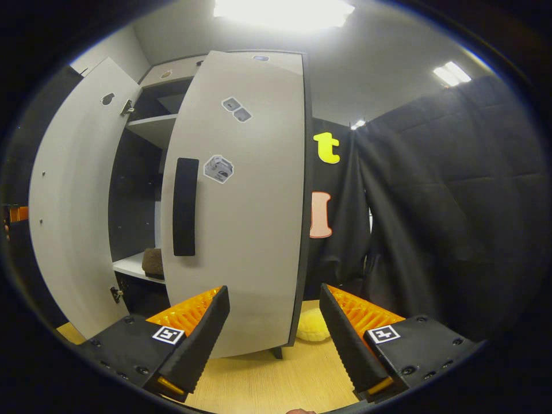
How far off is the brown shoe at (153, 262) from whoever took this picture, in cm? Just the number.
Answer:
32.7
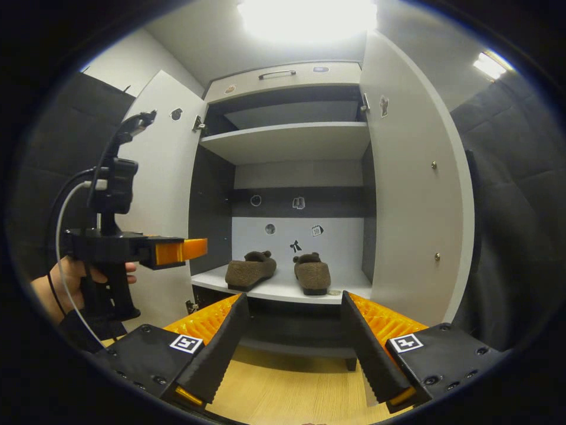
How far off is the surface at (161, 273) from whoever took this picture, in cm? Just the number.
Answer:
34.9
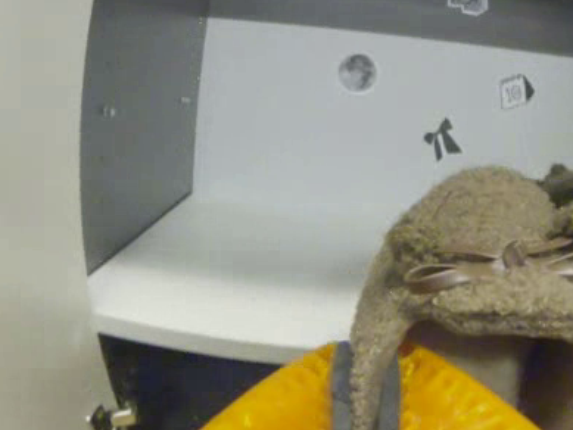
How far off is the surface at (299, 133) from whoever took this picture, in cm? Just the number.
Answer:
48.0
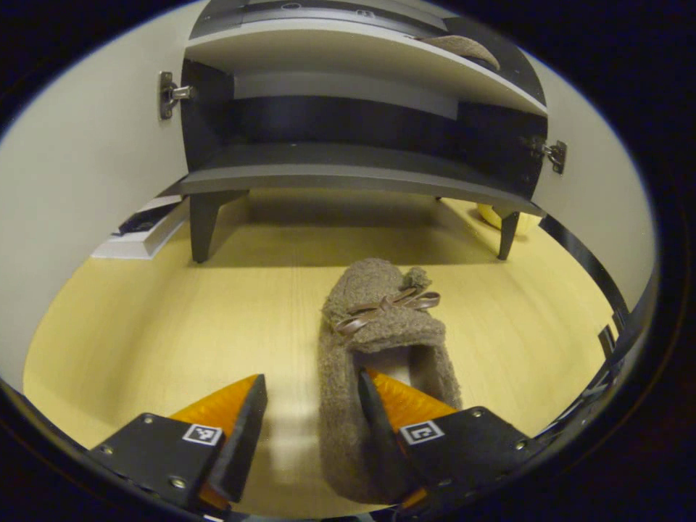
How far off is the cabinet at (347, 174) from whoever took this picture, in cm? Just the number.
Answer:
19.7
